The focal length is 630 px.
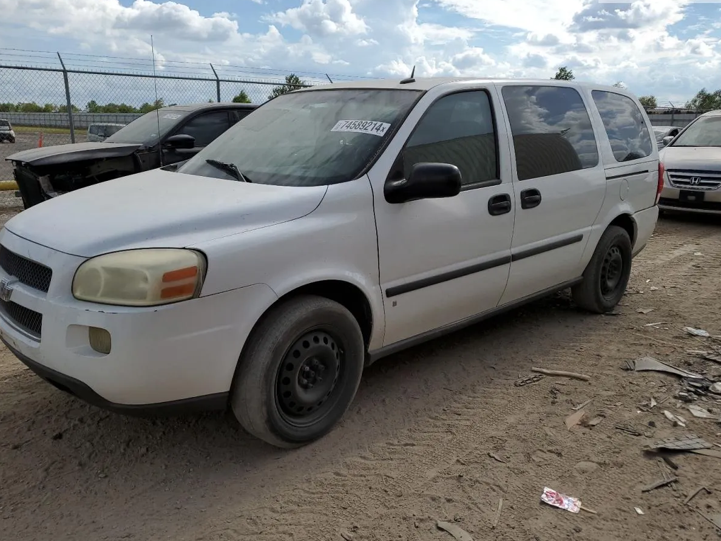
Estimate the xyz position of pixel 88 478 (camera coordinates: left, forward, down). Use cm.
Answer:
(126, 292, 96)

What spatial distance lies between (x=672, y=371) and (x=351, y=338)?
231 cm

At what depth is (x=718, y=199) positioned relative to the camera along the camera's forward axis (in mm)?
9570

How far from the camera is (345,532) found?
2.59 metres

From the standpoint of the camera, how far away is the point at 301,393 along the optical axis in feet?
10.2

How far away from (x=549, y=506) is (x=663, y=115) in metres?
36.7

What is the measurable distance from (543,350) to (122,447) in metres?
2.88

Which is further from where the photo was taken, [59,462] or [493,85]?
[493,85]

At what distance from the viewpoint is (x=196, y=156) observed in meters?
3.99

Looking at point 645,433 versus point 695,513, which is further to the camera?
point 645,433

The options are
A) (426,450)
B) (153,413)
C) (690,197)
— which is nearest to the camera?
(153,413)

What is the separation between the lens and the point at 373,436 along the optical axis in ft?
10.9

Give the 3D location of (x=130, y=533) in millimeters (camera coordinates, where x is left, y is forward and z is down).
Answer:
(935, 2568, 1069)

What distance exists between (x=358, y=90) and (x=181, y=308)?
2036 millimetres

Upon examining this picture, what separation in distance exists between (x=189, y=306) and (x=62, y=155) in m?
5.29

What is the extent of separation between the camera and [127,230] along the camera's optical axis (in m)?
2.73

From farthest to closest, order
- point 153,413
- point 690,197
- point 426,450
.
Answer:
1. point 690,197
2. point 426,450
3. point 153,413

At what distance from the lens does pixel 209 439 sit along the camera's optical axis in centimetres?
328

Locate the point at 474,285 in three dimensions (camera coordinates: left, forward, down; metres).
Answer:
(-0.70, 3.89, 0.09)

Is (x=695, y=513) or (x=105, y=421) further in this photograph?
(x=105, y=421)

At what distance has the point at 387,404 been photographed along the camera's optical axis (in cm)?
369

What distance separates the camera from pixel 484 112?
3971 millimetres

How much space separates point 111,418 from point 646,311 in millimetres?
4322
